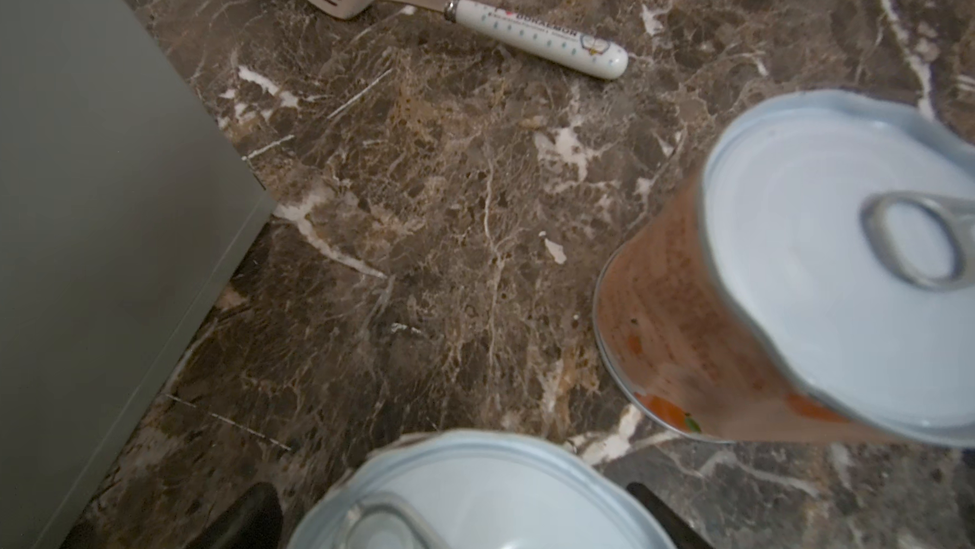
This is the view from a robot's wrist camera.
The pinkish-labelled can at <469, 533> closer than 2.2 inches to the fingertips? yes
